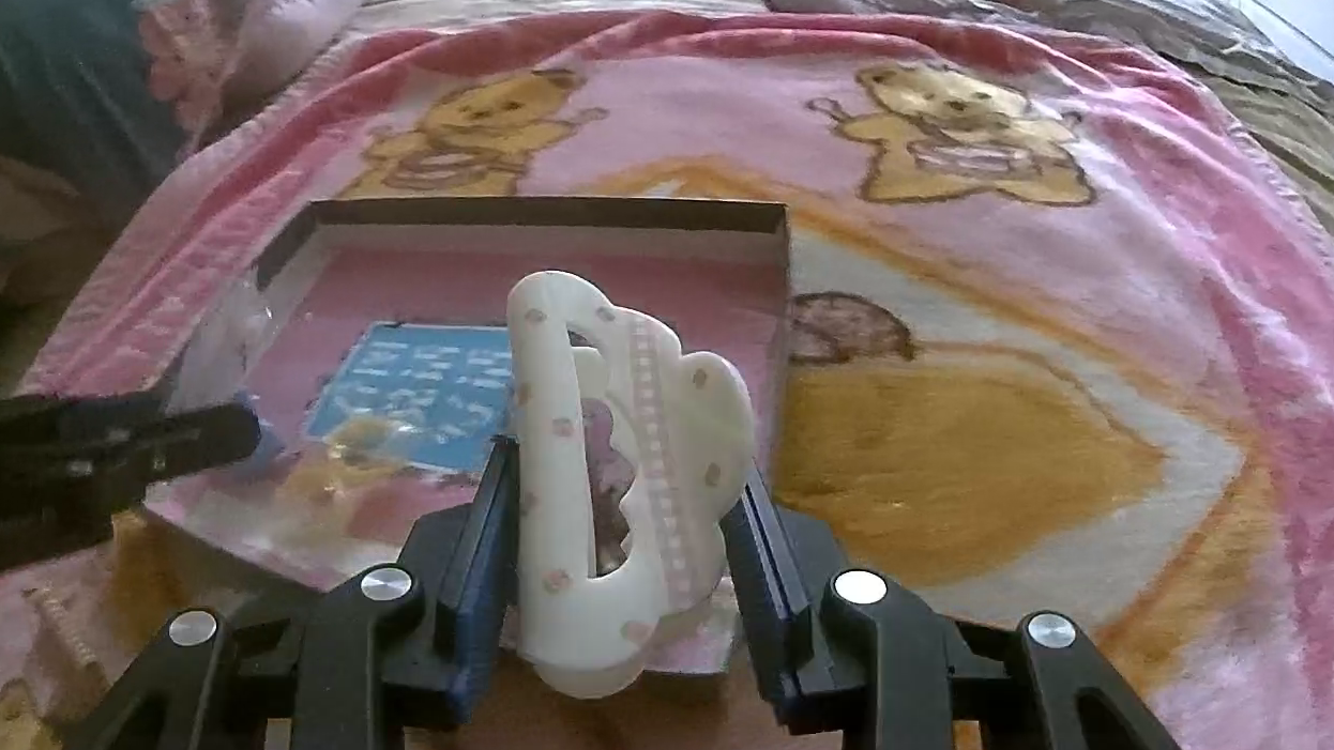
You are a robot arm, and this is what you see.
How wide does the hand have to open to take the white clip seen at (683, 409)? Use centimeters. Reply in plain English. Answer: My estimate is 3.4 cm.
depth from camera for the white clip seen at (683, 409)
Use centimeters. Reply in plain English. Answer: It's 10.2 cm away.
